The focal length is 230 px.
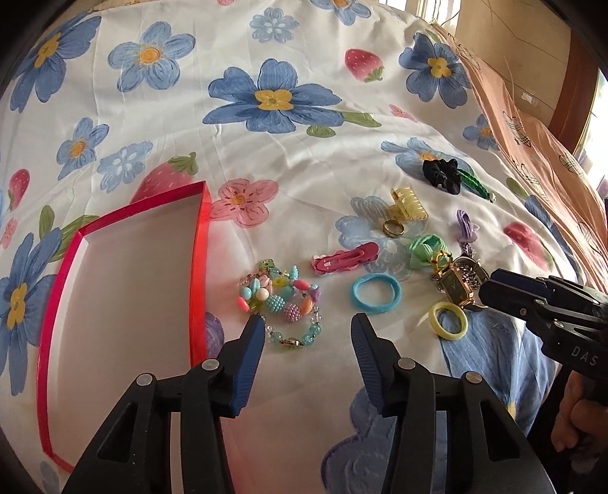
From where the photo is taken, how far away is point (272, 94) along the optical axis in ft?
1.290

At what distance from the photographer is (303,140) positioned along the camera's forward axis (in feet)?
1.026

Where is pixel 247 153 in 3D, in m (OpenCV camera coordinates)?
(-0.082, -0.145, 0.288)

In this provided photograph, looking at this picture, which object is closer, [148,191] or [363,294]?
[363,294]

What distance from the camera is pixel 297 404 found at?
0.125 metres

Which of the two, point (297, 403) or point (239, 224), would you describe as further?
point (239, 224)

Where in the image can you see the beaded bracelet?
(281, 300)

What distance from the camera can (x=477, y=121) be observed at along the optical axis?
1.411 ft

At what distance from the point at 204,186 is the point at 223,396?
20.6cm

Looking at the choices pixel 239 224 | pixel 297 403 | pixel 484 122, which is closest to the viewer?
pixel 297 403

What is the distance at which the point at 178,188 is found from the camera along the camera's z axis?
0.714ft

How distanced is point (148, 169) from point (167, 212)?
13.3 cm

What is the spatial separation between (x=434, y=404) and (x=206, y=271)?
0.615ft

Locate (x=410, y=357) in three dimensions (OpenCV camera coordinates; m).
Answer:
(0.071, 0.067, 0.142)

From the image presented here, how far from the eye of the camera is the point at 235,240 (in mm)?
212

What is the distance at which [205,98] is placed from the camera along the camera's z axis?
0.358 meters

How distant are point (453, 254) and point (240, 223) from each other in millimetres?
222

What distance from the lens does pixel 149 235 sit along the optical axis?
211 mm
